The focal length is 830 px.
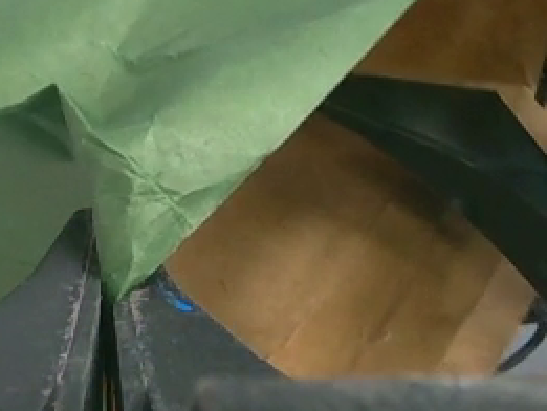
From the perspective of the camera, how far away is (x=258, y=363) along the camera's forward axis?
0.271ft

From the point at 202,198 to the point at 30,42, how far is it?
0.05 m

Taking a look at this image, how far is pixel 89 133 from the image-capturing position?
0.11 meters

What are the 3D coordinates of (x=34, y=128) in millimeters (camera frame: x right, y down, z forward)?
(-37, -12, 125)

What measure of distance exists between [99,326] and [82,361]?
0.02 meters

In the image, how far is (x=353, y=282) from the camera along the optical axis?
0.27 meters

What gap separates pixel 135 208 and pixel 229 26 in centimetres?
4.6

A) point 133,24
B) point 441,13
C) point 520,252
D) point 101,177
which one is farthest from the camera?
point 441,13

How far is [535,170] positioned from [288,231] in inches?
3.05

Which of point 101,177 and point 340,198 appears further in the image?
point 340,198

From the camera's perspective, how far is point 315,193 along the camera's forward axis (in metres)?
0.27

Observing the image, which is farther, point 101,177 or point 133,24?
point 133,24

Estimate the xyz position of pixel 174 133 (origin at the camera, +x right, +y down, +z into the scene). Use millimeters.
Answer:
(-14, -10, 116)

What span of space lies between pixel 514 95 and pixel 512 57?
0.01 metres

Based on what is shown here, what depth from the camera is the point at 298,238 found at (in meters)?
0.27

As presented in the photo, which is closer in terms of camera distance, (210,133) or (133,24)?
(210,133)

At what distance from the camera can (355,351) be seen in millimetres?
263

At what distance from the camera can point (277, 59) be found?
0.430 feet

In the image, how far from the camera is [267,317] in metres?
0.26

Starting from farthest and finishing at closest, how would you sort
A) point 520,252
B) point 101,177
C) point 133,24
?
point 520,252
point 133,24
point 101,177

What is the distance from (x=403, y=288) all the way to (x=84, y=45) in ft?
0.52

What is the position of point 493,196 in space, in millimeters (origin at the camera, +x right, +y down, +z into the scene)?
(56, -3, 230)

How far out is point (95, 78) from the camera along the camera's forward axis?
5.19 inches
